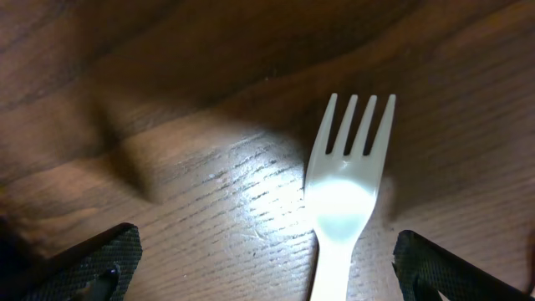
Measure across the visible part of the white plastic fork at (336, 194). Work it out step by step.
Physical span ≈ 2.5 cm
Edge pixels: (305, 188), (374, 202)
Span in the image = √((374 − 305)² + (202 − 188)²) = 70 px
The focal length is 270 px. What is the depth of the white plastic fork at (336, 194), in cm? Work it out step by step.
Distance from the camera = focal length × physical span / span in the image = 270 × 2.5 / 70 = 9.6 cm
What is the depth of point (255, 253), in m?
0.12
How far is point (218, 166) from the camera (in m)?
0.10
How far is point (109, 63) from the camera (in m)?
0.09
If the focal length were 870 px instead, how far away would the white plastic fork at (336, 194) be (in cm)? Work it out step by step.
Distance from the camera = focal length × physical span / span in the image = 870 × 2.5 / 70 = 31.1 cm
